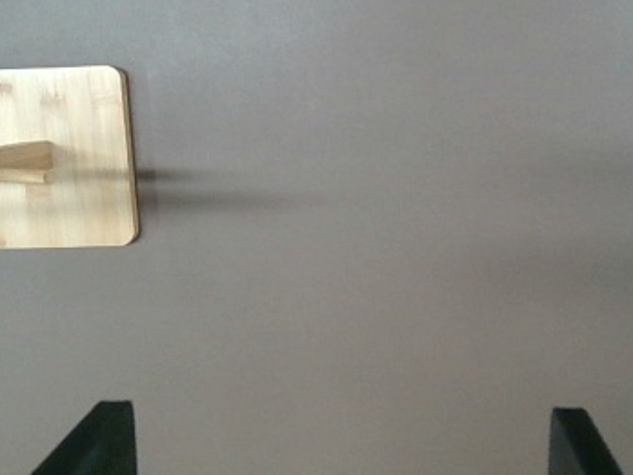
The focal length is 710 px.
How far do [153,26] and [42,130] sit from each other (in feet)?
0.439

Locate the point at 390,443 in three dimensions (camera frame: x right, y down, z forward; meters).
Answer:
(0.071, 0.192, 0.675)

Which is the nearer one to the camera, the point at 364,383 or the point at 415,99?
the point at 415,99

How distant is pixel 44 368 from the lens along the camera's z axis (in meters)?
0.697

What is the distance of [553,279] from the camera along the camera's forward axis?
0.623 meters

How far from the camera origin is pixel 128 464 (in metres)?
0.160

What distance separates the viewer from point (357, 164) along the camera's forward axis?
2.036 ft

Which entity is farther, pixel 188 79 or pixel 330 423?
pixel 330 423

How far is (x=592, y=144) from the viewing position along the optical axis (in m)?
0.593

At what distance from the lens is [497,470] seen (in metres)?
0.669

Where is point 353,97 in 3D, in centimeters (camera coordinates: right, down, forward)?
(3.3, -12.2, 60.8)

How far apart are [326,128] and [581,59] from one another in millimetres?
229

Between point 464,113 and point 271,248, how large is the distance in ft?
0.688

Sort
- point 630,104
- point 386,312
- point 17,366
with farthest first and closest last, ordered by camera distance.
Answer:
1. point 17,366
2. point 386,312
3. point 630,104

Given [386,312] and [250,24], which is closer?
[250,24]

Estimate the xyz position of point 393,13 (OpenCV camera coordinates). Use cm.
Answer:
(6.6, -19.2, 58.8)

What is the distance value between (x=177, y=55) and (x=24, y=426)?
0.382 m

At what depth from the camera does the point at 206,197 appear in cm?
64.2

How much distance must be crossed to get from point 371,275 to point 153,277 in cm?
19.9

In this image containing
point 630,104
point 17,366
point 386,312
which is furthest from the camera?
point 17,366

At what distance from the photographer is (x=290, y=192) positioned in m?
0.633

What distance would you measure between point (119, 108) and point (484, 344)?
0.388m

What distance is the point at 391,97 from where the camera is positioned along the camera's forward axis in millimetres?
604
